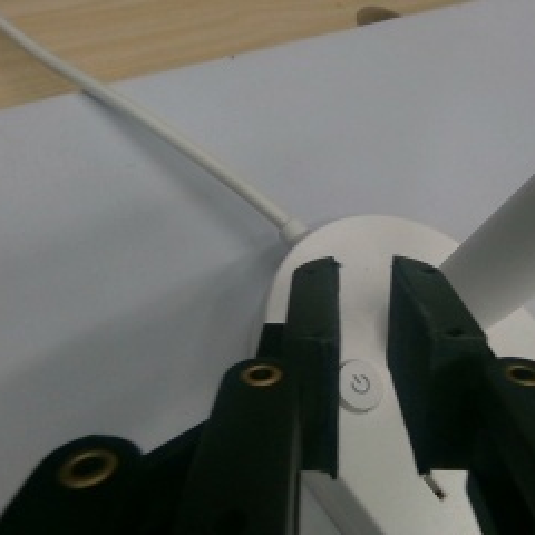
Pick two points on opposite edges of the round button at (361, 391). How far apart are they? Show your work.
True size ~ 1.5 cm
Edge pixels: (361, 362), (361, 411)
Size in the image = 411 - 362 = 49 px
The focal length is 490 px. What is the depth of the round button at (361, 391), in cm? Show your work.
Depth = focal length * true size / size in the image = 490 * 1.5 / 49 = 15.0 cm
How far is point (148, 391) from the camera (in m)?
0.156
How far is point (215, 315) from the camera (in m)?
0.177
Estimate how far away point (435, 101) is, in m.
0.290
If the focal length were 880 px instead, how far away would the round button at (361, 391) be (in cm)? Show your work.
Depth = focal length * true size / size in the image = 880 * 1.5 / 49 = 26.9 cm
